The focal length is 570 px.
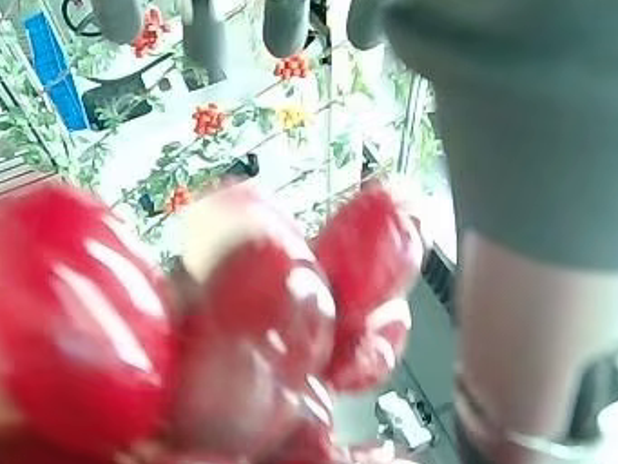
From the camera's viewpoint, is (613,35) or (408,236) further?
(408,236)

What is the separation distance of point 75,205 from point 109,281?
17 mm

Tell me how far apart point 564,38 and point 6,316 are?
0.087 metres

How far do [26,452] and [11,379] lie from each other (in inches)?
0.43

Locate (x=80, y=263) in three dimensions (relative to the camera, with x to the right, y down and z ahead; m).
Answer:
(-0.035, 0.005, 0.085)

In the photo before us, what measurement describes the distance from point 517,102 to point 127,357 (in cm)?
6.8

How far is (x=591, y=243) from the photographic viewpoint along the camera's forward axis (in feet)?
0.303

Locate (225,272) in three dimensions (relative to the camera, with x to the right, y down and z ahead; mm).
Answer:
(-13, 6, 89)

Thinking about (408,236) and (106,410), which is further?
(408,236)

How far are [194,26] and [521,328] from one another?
147 millimetres

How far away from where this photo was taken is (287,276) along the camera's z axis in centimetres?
8.9

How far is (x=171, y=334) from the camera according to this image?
0.273 feet

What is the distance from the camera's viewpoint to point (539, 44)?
7.9 cm

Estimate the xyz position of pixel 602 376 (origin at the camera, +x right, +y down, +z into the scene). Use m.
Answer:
(0.052, 0.026, 0.106)

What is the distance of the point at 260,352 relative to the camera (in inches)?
3.43

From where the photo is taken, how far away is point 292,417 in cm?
9.1

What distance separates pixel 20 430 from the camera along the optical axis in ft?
0.269

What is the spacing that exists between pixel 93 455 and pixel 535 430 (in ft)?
0.266

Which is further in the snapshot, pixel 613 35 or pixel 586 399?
pixel 586 399

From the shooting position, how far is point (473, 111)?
89 mm

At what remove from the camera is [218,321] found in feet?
0.284
